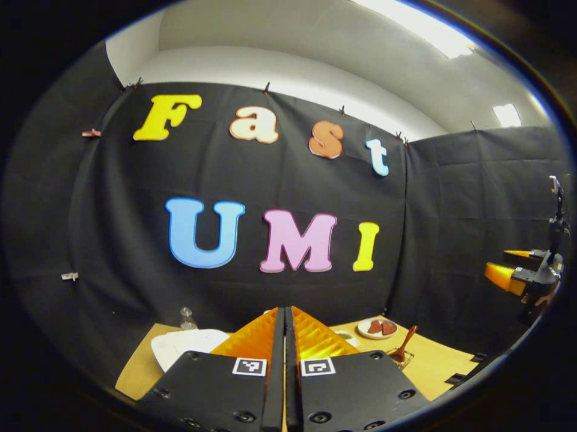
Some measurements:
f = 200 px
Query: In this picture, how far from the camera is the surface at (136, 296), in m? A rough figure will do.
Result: 0.57 m
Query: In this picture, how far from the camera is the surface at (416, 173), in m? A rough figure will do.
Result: 1.13 m
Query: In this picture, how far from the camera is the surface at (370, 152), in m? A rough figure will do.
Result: 1.04 m
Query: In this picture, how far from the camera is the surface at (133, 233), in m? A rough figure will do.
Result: 0.60 m
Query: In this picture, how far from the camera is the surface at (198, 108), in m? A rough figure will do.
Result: 0.72 m
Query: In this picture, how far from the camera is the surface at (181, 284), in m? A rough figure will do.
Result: 0.65 m
